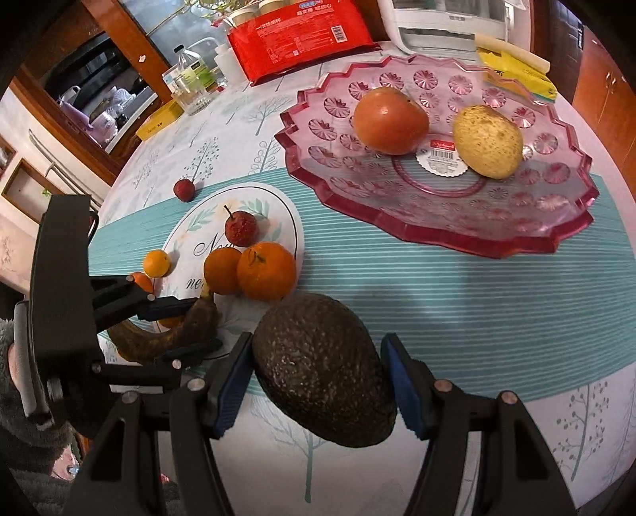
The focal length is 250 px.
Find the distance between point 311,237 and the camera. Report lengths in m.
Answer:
about 0.204m
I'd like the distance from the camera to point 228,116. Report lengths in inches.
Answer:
about 14.4in
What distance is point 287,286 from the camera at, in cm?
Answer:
about 17.2cm
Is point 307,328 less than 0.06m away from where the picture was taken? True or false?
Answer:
false
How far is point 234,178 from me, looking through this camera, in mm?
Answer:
about 272mm
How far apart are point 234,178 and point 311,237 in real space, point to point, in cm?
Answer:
about 14.7cm
